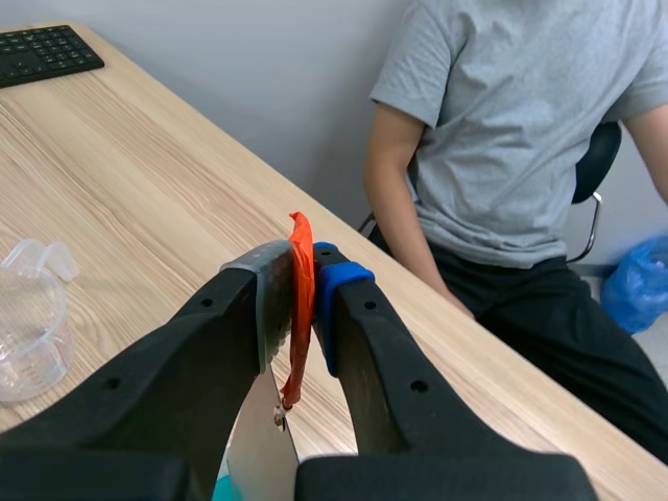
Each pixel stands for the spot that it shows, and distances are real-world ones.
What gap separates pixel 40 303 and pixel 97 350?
0.235 ft

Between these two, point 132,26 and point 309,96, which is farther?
point 309,96

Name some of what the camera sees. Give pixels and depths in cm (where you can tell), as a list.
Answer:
- counter (157,177): 53.8 cm
- keyboard (47,52): 62.9 cm
- empty beaker (31,318)
- bag (637,282): 149.5 cm
- strip (300,313)
- person (522,125): 68.4 cm

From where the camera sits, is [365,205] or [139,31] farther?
[365,205]

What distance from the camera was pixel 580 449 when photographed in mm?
435

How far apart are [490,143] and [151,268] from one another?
0.579 metres

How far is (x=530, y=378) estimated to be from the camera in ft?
1.565

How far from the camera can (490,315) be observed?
79.8 centimetres

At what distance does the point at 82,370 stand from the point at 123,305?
0.073 meters

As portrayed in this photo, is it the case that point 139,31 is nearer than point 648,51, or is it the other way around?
point 648,51

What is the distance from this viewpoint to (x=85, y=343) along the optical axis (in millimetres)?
384

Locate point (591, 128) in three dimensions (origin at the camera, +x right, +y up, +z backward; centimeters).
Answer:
(44.6, 21.3, -71.8)

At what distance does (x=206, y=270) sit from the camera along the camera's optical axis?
1.530 ft

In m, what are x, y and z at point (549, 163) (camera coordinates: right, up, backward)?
(0.379, 0.155, -0.735)

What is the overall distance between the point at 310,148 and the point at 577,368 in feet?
2.383

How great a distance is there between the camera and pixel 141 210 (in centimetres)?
49.9

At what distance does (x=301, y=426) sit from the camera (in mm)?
384

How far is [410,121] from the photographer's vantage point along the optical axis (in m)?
0.710
